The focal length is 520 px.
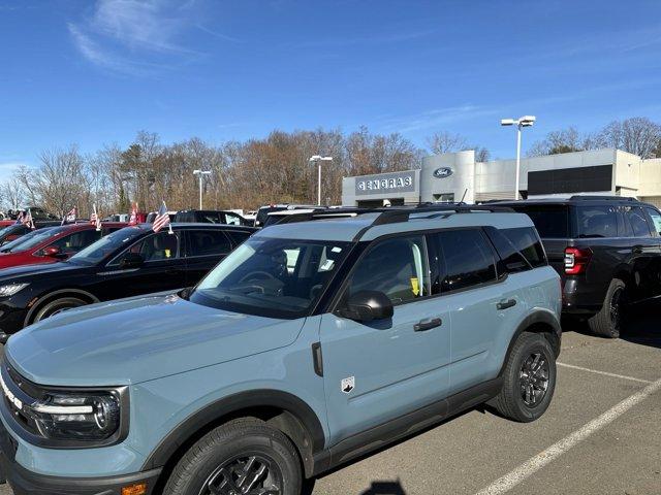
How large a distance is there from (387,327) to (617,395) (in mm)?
3327

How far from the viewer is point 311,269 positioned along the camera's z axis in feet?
11.5

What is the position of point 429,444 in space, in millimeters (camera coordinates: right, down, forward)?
(786, 1577, 4121)

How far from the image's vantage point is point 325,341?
2955 mm

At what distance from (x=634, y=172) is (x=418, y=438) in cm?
3430

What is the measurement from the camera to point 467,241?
413cm

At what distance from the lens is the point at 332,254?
11.3 feet

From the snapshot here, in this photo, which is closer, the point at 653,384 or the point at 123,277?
the point at 653,384

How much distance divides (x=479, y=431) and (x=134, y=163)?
7034cm

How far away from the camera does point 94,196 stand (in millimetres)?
50000

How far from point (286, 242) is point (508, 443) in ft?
7.85

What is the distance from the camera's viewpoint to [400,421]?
3.36 metres

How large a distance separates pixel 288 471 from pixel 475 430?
86.3 inches

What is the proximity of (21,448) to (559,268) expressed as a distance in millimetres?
6158

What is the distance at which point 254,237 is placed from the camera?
4.25 m

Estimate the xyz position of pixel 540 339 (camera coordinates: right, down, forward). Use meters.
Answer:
(1.87, 0.82, 4.59)

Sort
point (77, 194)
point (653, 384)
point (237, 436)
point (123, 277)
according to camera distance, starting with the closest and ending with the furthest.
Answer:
point (237, 436) < point (653, 384) < point (123, 277) < point (77, 194)

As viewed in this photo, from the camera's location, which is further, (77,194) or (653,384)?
(77,194)

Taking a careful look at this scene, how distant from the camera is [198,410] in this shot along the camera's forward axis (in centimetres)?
244

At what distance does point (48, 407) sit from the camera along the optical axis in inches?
92.2

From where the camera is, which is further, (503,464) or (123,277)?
(123,277)

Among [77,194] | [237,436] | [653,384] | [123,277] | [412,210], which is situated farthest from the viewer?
[77,194]

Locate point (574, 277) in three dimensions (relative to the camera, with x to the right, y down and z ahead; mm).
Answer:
(3123, 390, 6609)
